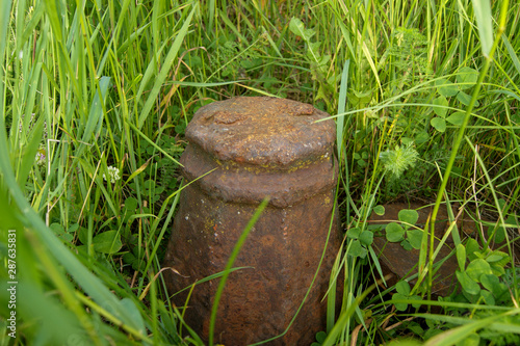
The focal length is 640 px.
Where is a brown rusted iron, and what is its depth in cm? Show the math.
Location: (277, 236)
Endpoints: (250, 342), (262, 99)
Size in pixels = sqrt((262 - 250)^2 + (342 - 99)^2) = 243 px
True size: about 22.6 cm
Distance = focal length * true size / size in pixels = 640 * 22.6 / 243 = 59.5 cm
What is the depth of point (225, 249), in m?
0.591
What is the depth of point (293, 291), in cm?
60.6
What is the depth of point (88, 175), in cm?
63.9
